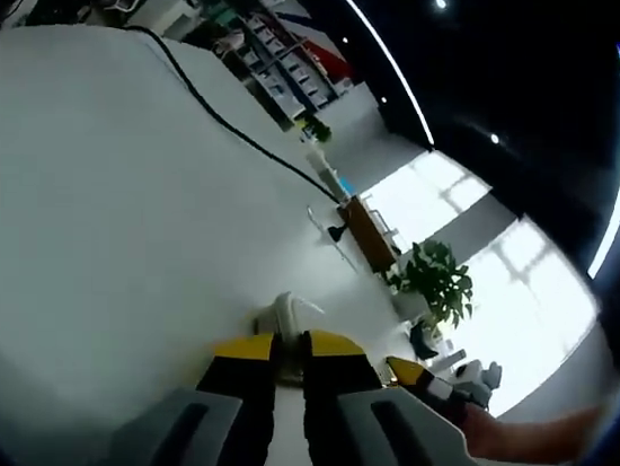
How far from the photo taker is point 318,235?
0.433m

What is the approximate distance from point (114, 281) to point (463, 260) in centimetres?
307.4

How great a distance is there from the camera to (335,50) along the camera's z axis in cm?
428.3

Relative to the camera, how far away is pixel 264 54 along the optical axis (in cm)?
397.2

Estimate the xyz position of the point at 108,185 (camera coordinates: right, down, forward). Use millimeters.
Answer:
(-108, -25, 93)

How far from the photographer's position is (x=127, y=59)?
0.146 metres

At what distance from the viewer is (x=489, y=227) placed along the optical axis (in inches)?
95.68

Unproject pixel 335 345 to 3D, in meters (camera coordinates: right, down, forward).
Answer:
(0.012, 0.050, 0.097)

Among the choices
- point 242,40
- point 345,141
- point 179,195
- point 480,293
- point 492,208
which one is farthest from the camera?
point 345,141

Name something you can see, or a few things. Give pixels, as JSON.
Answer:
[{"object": "black cable", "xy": [230, 128]}, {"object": "long white desk", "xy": [94, 200]}]

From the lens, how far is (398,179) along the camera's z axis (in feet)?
13.535

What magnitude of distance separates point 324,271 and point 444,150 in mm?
4717

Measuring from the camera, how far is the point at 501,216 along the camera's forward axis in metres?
2.404

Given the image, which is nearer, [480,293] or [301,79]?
[480,293]

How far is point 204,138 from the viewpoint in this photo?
234 millimetres

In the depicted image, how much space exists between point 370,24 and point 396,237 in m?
3.466

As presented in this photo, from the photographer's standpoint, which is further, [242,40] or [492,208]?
[242,40]

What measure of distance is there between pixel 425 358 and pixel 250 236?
93.6cm
